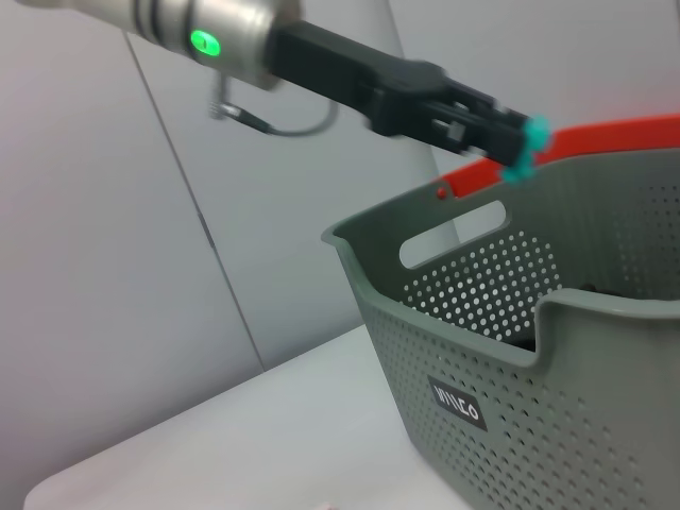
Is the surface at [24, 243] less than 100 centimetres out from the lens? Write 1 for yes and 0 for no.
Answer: 1
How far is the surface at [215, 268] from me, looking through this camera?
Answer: 78.9 centimetres
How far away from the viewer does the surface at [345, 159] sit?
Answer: 80.9 centimetres
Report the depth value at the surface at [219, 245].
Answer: 78.6 centimetres
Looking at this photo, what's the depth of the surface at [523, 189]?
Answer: 57.6 centimetres
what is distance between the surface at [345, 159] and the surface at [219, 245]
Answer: 19.0 centimetres
